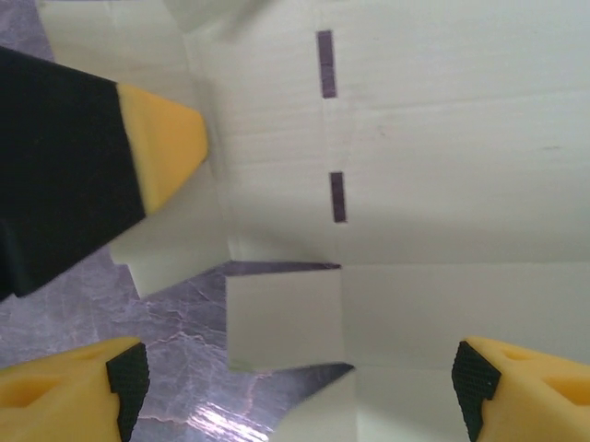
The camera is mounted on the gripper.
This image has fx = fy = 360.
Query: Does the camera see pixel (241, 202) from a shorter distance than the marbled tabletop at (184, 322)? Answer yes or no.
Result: yes
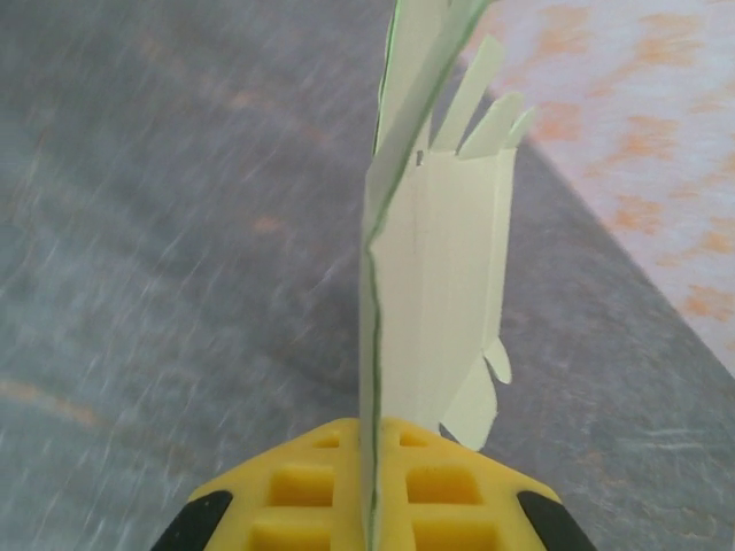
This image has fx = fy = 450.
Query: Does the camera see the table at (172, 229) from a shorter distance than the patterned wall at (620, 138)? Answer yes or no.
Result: yes
